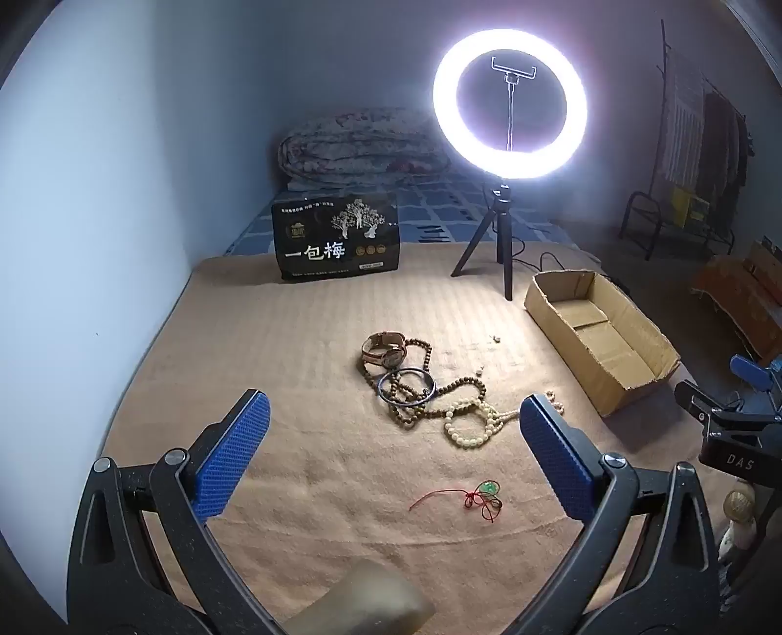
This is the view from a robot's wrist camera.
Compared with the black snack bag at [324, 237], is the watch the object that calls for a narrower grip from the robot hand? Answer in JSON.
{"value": "yes"}
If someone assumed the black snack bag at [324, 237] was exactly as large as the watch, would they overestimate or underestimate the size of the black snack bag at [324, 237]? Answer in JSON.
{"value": "underestimate"}
